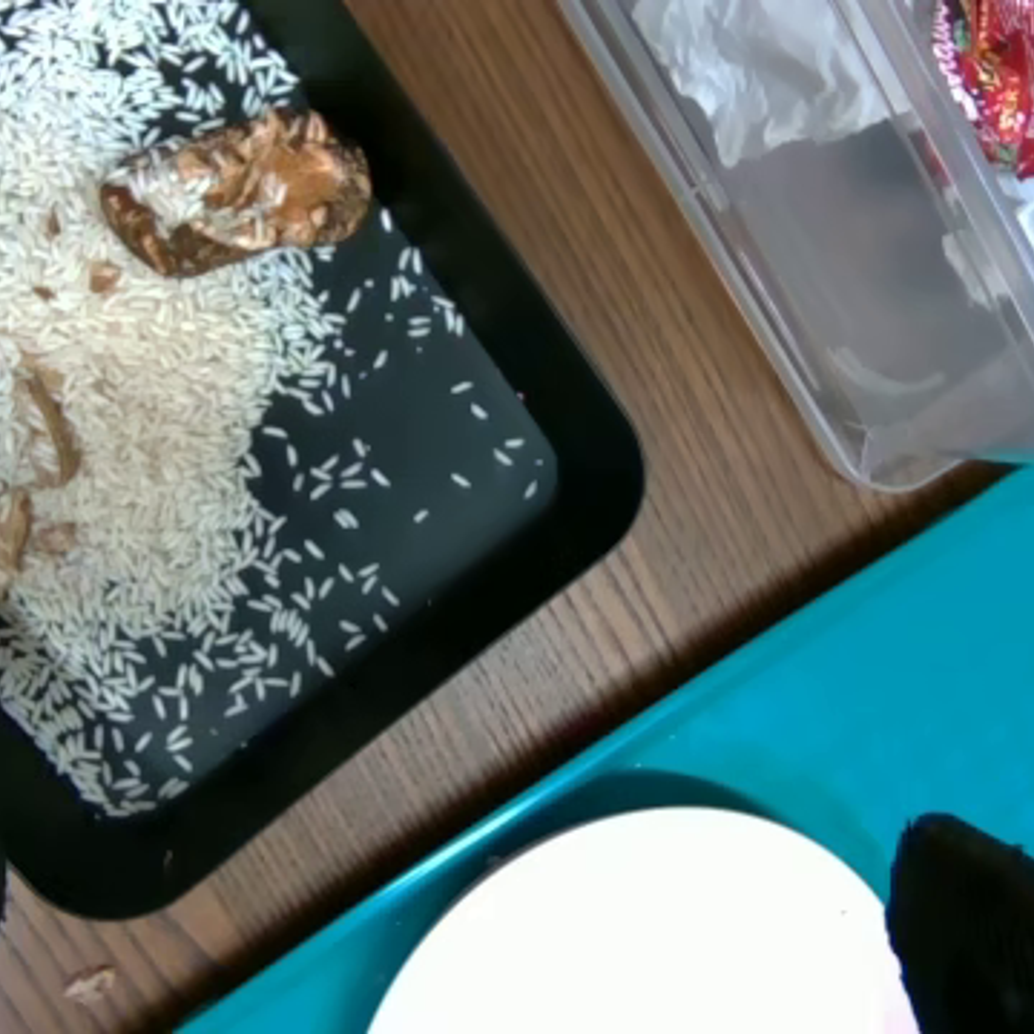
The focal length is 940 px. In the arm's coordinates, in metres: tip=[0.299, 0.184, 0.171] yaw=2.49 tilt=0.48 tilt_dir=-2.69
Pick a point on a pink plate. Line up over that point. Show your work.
Pink plate: at (650, 920)
Spot straight below the gripper: (307, 619)
Gap right in the picture ≈ 0.104 m
Gap up in the picture ≈ -0.094 m
Picture right, in the arm's axes = (cos(yaw), sin(yaw)) = (cos(2.49), sin(2.49)) = (-0.795, 0.606)
Picture up, in the arm's axes = (-sin(yaw), cos(yaw)) = (-0.606, -0.795)
Move = gap right × picture right + gap up × picture up = 0.104 × (-0.795, 0.606) + (-0.094) × (-0.606, -0.795) = (-0.026, 0.138) m
New position = tip + move = (0.299, 0.184) + (-0.026, 0.138) = (0.273, 0.322) m
Distance to move = √((-0.026)² + 0.138²) = 0.140 m
Already lined up (within 0.02 m)? 0.140 ≥ 0.02, so no
